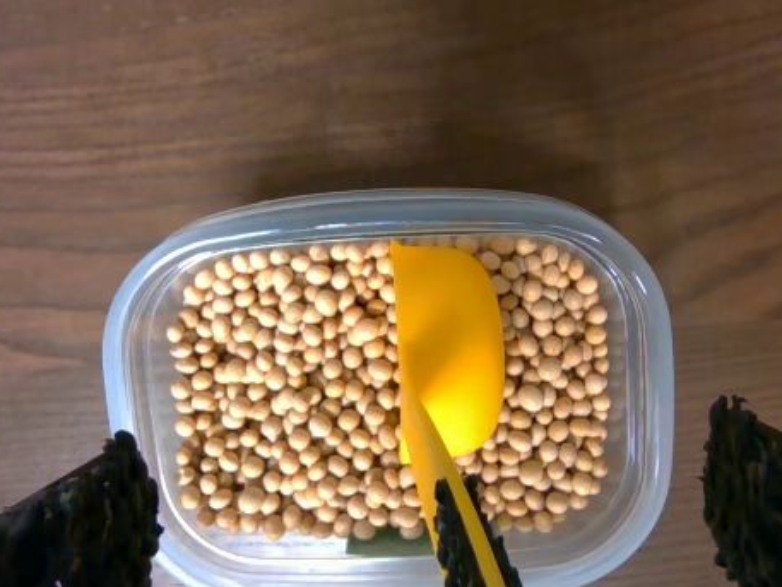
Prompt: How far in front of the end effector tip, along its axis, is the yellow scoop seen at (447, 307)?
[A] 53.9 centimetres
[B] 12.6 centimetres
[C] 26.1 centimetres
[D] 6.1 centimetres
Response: [D]

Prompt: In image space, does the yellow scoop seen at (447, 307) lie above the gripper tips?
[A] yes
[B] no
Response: [A]

